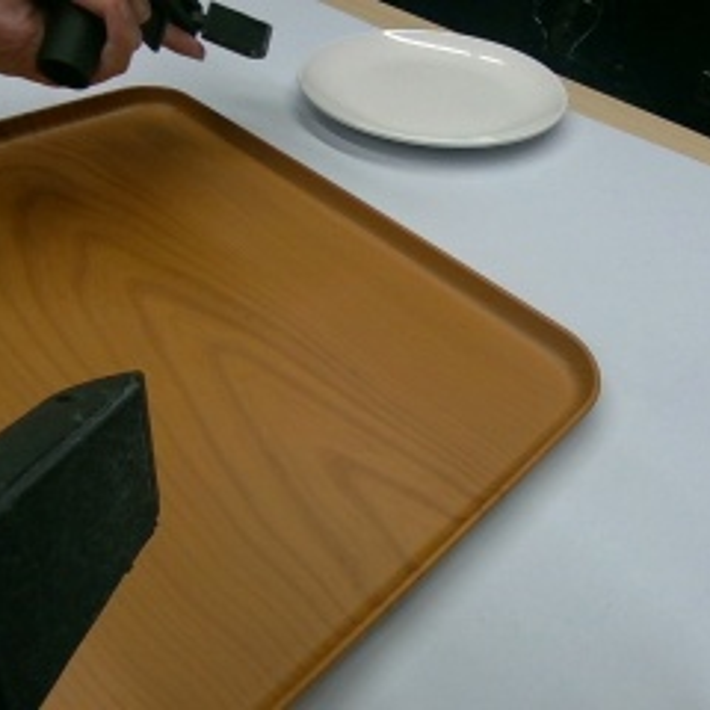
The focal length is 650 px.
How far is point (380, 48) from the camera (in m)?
0.535
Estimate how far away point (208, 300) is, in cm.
30.8
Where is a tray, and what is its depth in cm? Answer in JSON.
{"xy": [78, 244], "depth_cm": 33.1}
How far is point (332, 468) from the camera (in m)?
0.248
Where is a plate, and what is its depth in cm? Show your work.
Position in the image: (442, 90)
Edge pixels: (303, 88), (563, 88)
Span in pixels = 563 - 303 = 260 px
Actual span ~ 19.7 cm
Distance = focal length * actual span / span in pixels = 650 * 19.7 / 260 = 49.2 cm
